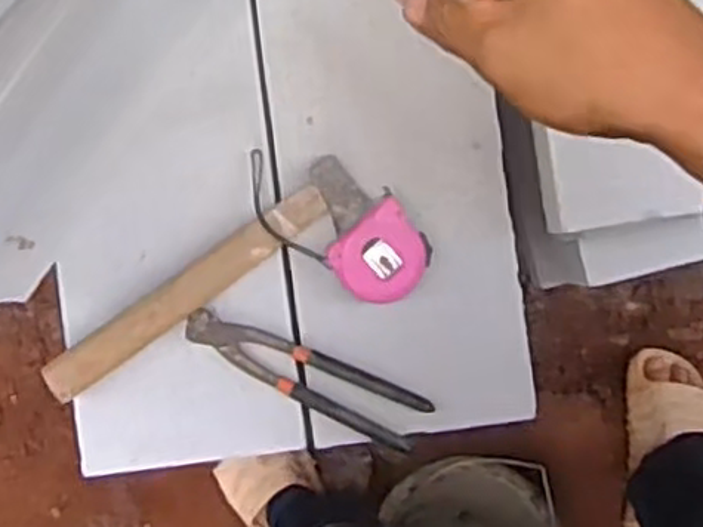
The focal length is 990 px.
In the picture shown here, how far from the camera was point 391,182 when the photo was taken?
88.4 cm

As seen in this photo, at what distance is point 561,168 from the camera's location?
2.747ft

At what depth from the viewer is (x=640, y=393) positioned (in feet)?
4.62

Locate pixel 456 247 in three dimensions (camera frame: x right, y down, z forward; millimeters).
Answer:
(94, -14, 887)

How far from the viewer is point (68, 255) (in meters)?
0.87

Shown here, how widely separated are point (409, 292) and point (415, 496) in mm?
482

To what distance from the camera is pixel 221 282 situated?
2.831 feet

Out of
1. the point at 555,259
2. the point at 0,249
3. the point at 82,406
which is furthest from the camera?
the point at 555,259

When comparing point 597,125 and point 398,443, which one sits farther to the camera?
point 398,443

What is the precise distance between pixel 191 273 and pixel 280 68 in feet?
0.65

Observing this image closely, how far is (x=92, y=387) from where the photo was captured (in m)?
0.85

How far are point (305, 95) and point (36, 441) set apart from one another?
2.370ft

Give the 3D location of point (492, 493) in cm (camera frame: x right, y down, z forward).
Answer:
(18.1, 29.7, 127.6)

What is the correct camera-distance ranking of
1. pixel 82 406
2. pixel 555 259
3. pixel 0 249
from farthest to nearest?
pixel 555 259 > pixel 82 406 > pixel 0 249

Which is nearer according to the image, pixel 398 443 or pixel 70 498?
pixel 398 443

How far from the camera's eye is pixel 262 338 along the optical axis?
871 millimetres

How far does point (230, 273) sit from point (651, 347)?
2.728ft

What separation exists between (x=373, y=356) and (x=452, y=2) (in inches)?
20.45

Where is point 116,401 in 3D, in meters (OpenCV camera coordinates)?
(-0.204, 0.120, 0.857)

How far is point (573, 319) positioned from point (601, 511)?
0.996 ft

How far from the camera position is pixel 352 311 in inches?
34.84

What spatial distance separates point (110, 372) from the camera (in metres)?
0.85

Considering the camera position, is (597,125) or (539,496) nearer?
(597,125)
